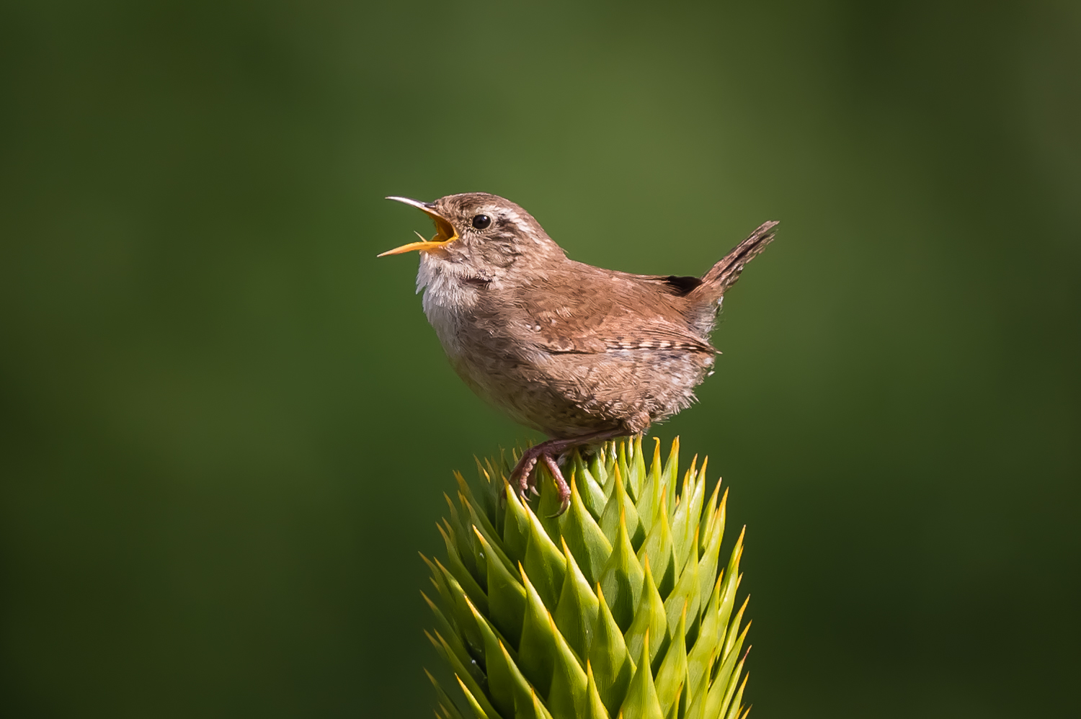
**Question:** How far away from the viewer does the brown bird at (564, 325) sit?
**Answer:** 0.279 m

